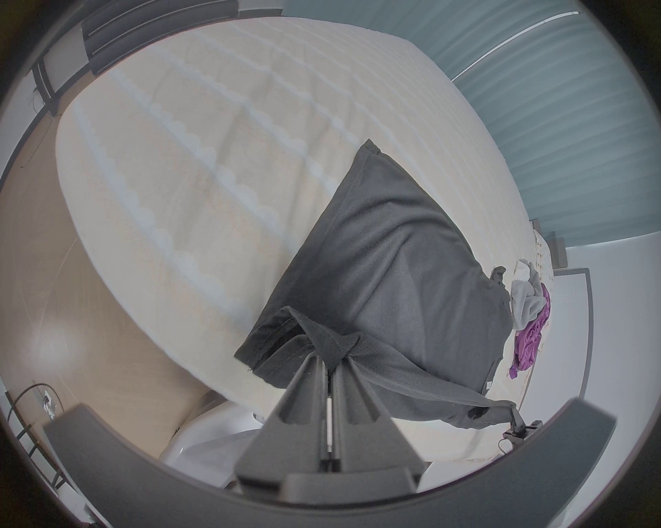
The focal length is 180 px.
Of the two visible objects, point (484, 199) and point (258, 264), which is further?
point (484, 199)

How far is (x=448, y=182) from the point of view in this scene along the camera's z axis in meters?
0.287

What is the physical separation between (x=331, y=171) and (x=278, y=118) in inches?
3.46

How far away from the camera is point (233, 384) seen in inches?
5.06

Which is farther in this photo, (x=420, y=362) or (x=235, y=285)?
(x=420, y=362)

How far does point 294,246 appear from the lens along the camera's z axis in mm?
159

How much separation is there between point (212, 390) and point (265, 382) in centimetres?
5.5

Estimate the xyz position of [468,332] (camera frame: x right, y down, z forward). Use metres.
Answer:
(0.254, 0.124, 0.263)

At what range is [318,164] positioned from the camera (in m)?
0.177

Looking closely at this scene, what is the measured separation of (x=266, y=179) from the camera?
0.153 metres

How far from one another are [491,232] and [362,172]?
42.5cm

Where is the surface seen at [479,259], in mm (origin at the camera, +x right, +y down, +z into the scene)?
(318, -11, 310)

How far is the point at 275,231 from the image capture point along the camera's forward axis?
0.503 feet

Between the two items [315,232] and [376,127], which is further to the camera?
[376,127]

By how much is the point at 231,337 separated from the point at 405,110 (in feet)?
1.508

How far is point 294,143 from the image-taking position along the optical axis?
0.550 ft

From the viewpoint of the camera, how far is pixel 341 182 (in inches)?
7.19

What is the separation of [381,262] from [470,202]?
31.9cm

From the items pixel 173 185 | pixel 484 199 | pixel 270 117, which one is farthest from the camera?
pixel 484 199

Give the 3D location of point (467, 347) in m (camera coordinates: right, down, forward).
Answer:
(0.255, 0.154, 0.261)

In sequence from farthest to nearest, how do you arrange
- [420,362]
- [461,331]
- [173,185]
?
[461,331]
[420,362]
[173,185]

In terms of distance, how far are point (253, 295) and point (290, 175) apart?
11.8 cm

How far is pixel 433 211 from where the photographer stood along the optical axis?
23.7cm
